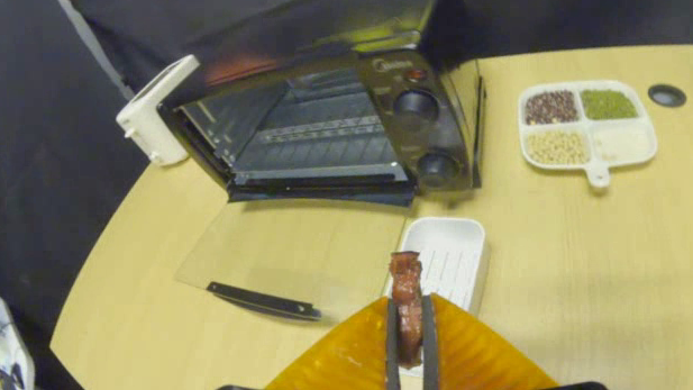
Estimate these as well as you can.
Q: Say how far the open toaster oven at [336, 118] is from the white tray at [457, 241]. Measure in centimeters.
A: 27.2
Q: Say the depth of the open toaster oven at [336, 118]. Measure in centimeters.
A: 49.0
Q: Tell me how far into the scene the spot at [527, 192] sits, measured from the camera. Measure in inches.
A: 13.1
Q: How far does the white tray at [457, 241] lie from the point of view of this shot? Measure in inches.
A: 12.1
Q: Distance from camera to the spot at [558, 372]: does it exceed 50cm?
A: No
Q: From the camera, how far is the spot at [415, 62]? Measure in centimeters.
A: 23.8
